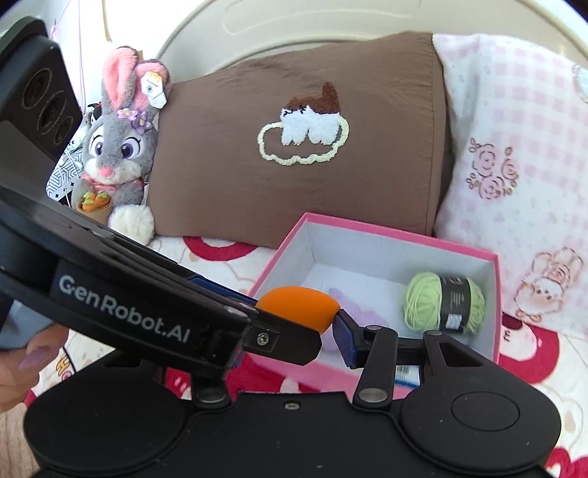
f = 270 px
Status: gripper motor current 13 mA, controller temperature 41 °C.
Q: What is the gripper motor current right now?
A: 13 mA
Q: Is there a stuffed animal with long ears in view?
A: Yes, a plush rabbit is sitting on the left.
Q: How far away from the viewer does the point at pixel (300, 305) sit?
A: About 136 mm from the camera.
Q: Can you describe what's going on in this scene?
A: A black gripper is holding an orange object over an open pink and white box on a bed. The box has a ball of green yarn and something purple inside. Behind it are a brown pillow, a pink and white checked pillow and a grey plush rabbit.
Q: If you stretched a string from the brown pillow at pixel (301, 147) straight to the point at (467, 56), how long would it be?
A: Around 267 mm.
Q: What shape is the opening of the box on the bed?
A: Rectangular
